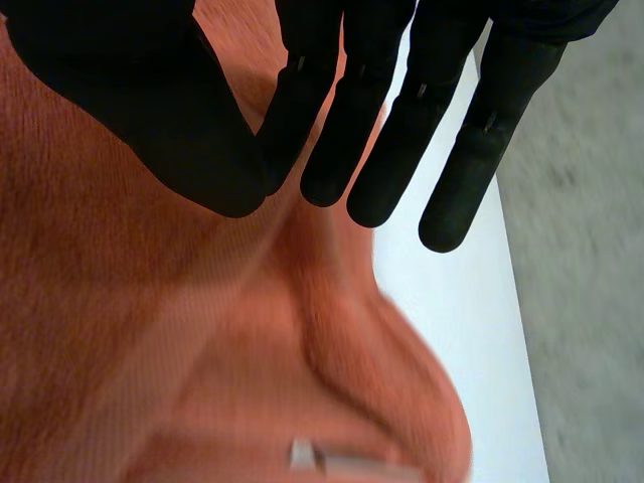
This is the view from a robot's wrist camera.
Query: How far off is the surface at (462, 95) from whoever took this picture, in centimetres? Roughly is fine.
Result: 46 centimetres
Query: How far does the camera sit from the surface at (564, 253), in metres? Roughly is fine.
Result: 0.44 metres
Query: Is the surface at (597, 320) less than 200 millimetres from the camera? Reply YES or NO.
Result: NO
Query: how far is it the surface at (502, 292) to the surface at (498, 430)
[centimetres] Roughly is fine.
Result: 14 centimetres
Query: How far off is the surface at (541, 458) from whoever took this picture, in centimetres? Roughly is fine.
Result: 42 centimetres
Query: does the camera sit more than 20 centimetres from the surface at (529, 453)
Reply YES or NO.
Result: YES
